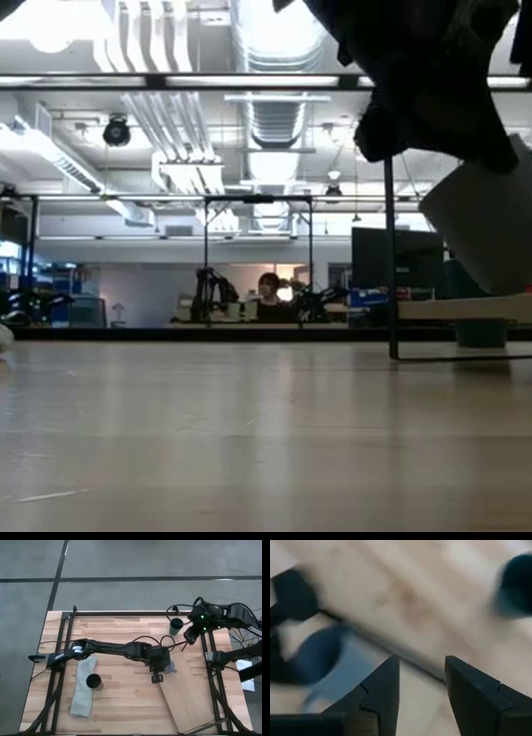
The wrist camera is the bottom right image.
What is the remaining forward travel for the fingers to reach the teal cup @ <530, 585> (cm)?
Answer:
26.0 centimeters
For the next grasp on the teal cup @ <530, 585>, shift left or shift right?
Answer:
right
